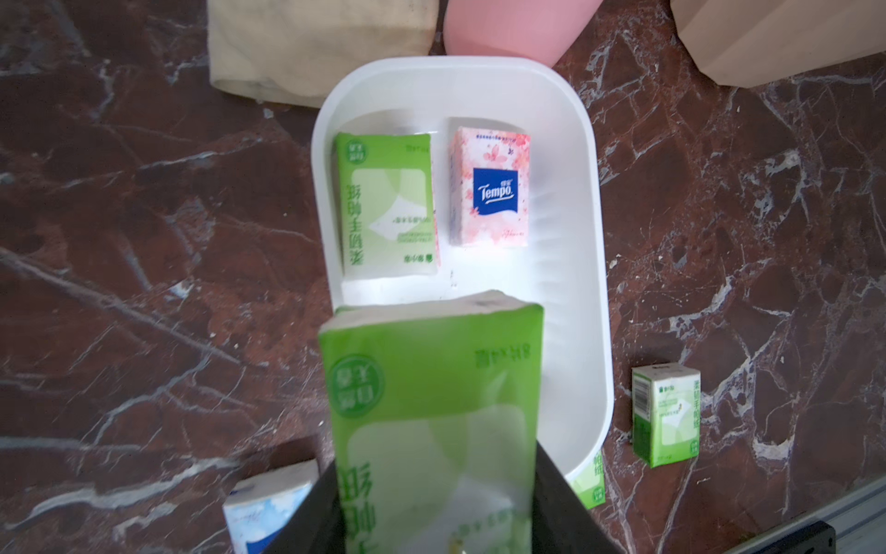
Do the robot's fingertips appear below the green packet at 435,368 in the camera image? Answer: yes
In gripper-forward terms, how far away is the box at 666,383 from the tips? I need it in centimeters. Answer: around 13.4 centimeters
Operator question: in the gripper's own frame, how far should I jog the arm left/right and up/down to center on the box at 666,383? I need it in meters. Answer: 0.191 meters right, then 0.107 meters down
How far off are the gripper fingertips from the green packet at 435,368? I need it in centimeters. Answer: around 4.2 centimeters
